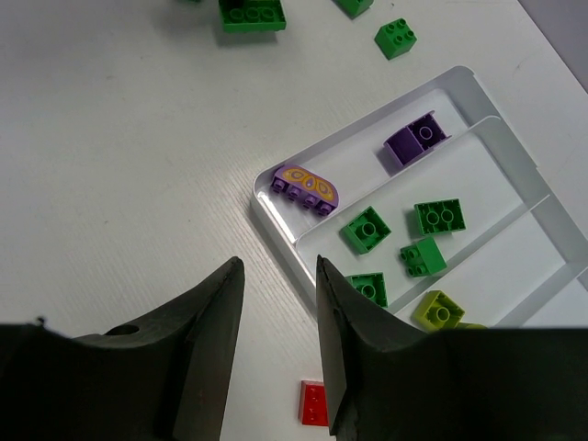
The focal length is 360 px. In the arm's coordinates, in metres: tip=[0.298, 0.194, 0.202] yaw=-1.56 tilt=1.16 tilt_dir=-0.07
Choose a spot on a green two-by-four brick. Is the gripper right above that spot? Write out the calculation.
Green two-by-four brick: at (395, 39)
Where the gripper would land: (248, 296)
Offset right in the picture ≈ 0.144 m
Offset up in the picture ≈ 0.275 m
Picture right, in the arm's axes = (cos(yaw), sin(yaw)) = (cos(-1.56), sin(-1.56)) = (0.011, -1.000)
Picture up, in the arm's axes = (-sin(yaw), cos(yaw)) = (1.000, 0.011)
Move = offset right · picture right + offset up · picture up = 0.144 · (0.011, -1.000) + 0.275 · (1.000, 0.011) = (0.277, -0.141) m
New position = tip + move = (0.298, 0.194) + (0.277, -0.141) = (0.575, 0.053) m
Length of the move = √(0.277² + (-0.141)²) = 0.311 m
Lined up (within 0.02 m)? 0.311 ≥ 0.02, so no
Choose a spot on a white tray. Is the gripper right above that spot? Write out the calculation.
White tray: at (515, 273)
Where the gripper would land: (248, 296)
Offset right in the picture ≈ 0.279 m
Offset up in the picture ≈ 0.029 m
Picture right, in the arm's axes = (cos(yaw), sin(yaw)) = (cos(-1.56), sin(-1.56)) = (0.011, -1.000)
Picture up, in the arm's axes = (-sin(yaw), cos(yaw)) = (1.000, 0.011)
Move = offset right · picture right + offset up · picture up = 0.279 · (0.011, -1.000) + 0.029 · (1.000, 0.011) = (0.032, -0.279) m
New position = tip + move = (0.298, 0.194) + (0.032, -0.279) = (0.330, -0.085) m
Length of the move = √(0.032² + (-0.279)²) = 0.281 m
Lined up (within 0.02 m)? 0.281 ≥ 0.02, so no
